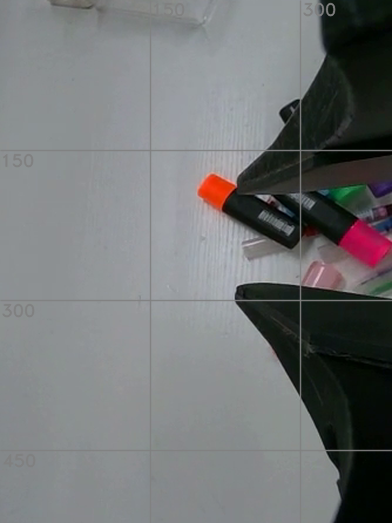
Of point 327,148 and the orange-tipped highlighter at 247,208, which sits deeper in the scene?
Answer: the orange-tipped highlighter at 247,208
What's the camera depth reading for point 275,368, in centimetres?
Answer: 37.9cm
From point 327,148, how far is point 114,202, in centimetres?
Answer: 40.7cm
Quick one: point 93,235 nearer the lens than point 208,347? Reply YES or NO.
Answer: NO
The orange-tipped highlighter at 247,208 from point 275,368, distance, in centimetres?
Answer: 13.4cm
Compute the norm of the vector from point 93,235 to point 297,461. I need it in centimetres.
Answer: 27.3cm
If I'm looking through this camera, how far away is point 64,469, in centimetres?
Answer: 42.3cm
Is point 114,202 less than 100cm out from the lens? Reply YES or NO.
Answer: YES
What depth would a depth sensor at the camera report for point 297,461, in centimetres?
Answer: 36.0cm
